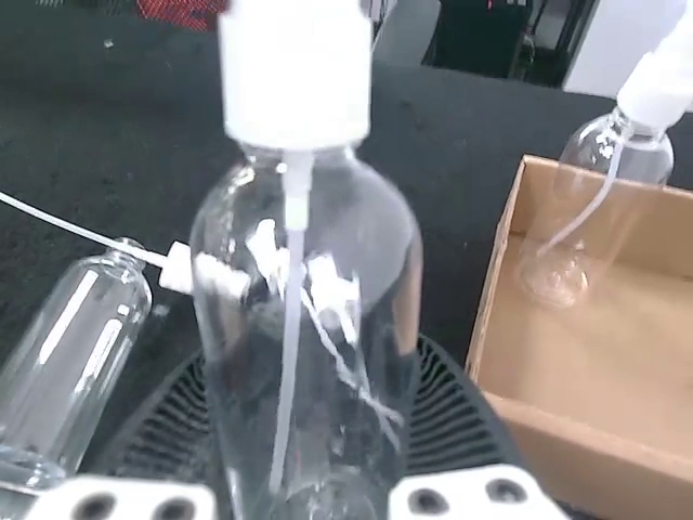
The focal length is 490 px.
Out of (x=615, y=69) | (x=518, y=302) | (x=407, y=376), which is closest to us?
(x=407, y=376)

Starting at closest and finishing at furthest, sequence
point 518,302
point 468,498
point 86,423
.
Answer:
point 468,498 → point 86,423 → point 518,302

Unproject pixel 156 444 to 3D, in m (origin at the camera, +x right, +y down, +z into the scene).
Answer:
(-0.033, 0.034, 0.088)

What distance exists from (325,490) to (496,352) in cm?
23.1

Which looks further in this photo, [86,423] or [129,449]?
[86,423]

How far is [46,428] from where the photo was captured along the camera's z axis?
207mm

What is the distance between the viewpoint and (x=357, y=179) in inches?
3.72

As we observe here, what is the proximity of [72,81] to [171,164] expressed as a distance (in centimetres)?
17.5

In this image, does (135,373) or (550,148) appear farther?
(550,148)

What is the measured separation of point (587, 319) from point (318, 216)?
0.293 m

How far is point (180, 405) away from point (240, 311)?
0.94 inches

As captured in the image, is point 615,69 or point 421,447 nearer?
point 421,447

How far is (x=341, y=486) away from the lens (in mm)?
102

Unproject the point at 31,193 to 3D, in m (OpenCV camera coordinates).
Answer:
(-0.235, -0.047, 0.377)

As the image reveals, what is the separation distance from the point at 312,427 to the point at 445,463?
26 millimetres

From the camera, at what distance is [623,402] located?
11.33 inches

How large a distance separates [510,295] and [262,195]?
28.5 cm

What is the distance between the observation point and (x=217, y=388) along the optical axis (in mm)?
99

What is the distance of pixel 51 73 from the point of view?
49.3cm

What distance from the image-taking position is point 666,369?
301mm

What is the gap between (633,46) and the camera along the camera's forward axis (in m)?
1.231

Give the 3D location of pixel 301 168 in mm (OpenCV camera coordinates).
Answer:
(-7, -15, 85)

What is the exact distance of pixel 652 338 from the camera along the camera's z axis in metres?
0.315
